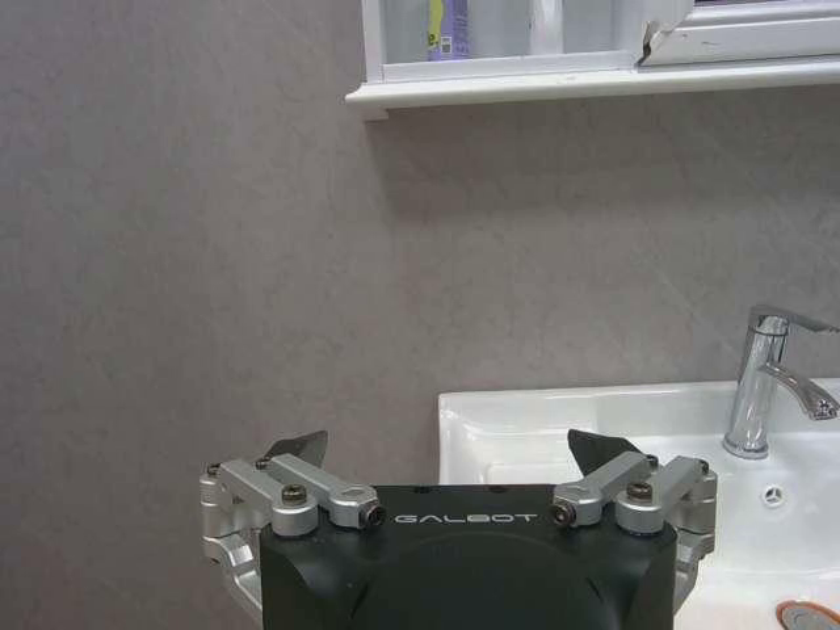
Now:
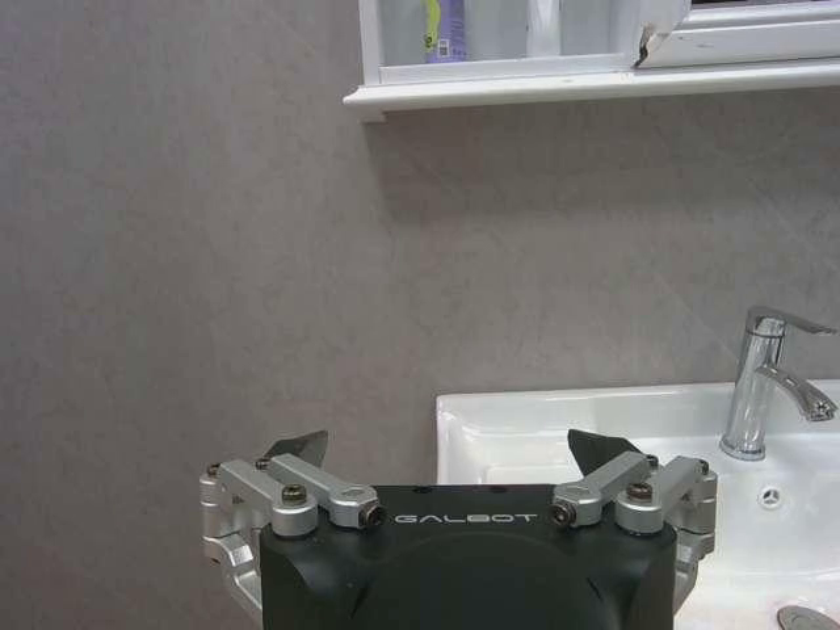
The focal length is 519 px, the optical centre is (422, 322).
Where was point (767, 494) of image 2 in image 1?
[769, 492]
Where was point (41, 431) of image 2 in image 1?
[43, 429]
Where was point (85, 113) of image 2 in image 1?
[88, 111]
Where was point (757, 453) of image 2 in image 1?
[760, 451]
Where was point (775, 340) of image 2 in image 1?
[777, 338]
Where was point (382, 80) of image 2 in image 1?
[384, 78]
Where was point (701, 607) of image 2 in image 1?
[701, 607]
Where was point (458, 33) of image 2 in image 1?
[461, 30]
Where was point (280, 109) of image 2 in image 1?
[282, 107]
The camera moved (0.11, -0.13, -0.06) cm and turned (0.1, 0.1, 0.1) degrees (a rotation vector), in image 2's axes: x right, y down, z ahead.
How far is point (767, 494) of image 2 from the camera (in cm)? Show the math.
Match in image 1: (769, 492)
Lens distortion: small
Without the rotation = (769, 492) rotated by (-0.1, -0.1, -0.1) degrees = (768, 492)
Shift in y = 492 − 494 = -2 px, too small to triangulate
Estimated depth ≈ 61.7 cm
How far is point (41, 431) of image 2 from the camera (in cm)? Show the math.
Match in image 1: (43, 429)
Lens distortion: small
Without the rotation = (43, 429) rotated by (-0.1, -0.1, -0.1) degrees = (42, 431)
Shift in x = 42 − 41 = 1 px, too small to triangulate
Estimated depth ≈ 76.7 cm
